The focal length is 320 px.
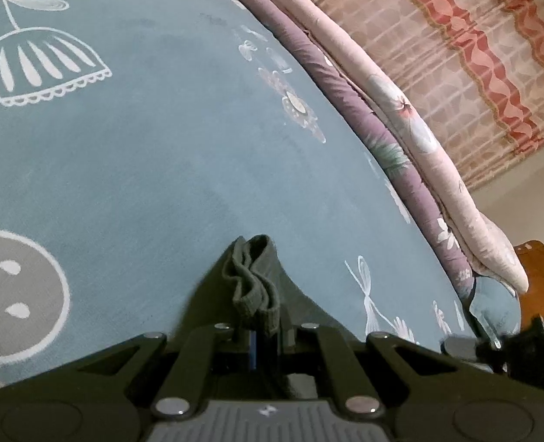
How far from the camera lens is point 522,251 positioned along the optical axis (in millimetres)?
1510

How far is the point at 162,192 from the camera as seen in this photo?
7.21 inches

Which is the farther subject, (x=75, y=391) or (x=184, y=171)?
(x=184, y=171)

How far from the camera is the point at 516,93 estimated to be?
1860mm

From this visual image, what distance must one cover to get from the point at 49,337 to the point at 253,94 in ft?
1.235

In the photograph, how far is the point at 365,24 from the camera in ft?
6.625

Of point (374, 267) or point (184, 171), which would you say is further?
point (374, 267)

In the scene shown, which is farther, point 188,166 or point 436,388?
point 188,166

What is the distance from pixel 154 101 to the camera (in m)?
0.222

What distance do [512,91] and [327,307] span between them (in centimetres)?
268.8

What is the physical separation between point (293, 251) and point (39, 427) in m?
0.226

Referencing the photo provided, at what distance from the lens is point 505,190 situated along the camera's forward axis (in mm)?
2220

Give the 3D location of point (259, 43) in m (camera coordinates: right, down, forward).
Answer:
(-0.027, -0.387, 0.630)

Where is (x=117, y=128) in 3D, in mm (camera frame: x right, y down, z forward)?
(-95, -58, 178)

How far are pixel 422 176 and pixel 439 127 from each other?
1569 millimetres

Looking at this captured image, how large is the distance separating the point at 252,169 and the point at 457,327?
71.9 centimetres

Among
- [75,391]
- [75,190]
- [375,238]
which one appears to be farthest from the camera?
[375,238]

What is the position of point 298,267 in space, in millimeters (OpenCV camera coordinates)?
(21, 36, 252)

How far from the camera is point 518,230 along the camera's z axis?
181.7 cm

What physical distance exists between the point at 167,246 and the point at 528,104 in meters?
2.865

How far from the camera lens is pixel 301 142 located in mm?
438

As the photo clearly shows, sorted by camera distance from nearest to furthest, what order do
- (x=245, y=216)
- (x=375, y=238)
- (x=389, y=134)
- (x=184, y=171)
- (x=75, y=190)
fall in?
(x=75, y=190), (x=184, y=171), (x=245, y=216), (x=375, y=238), (x=389, y=134)

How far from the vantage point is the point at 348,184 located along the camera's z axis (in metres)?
0.516
